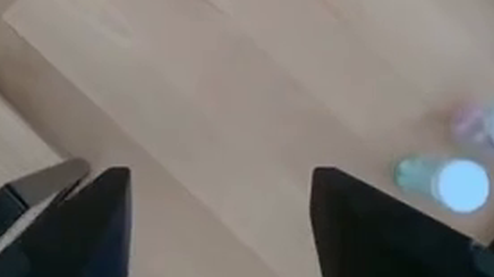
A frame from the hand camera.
> To tow the white cap @ (x=460, y=183) further from the centre of the photo, which side of it should the rope be tied to, left or right?
right
> With pixel columns counted from the left edge, is the white cap @ (x=460, y=183)'s column minus the centre column positive or negative?
positive
